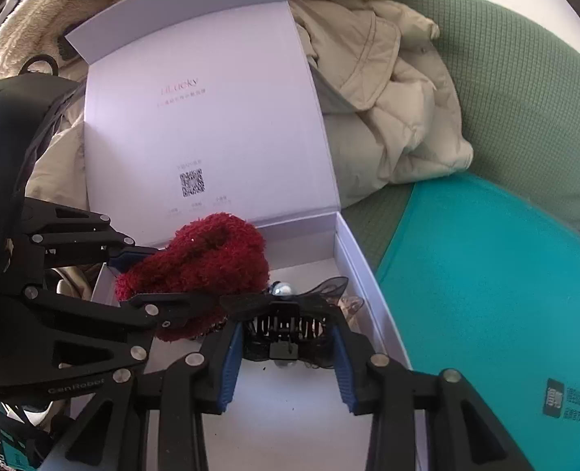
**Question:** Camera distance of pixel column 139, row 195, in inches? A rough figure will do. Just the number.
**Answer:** 7

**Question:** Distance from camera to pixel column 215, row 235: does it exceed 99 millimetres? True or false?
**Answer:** True.

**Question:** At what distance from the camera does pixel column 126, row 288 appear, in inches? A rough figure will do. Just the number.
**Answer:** 5

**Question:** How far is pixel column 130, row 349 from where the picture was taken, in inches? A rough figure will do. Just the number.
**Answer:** 3

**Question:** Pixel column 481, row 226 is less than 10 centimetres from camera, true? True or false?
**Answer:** False.

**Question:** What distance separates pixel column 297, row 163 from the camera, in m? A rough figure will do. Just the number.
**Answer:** 0.19

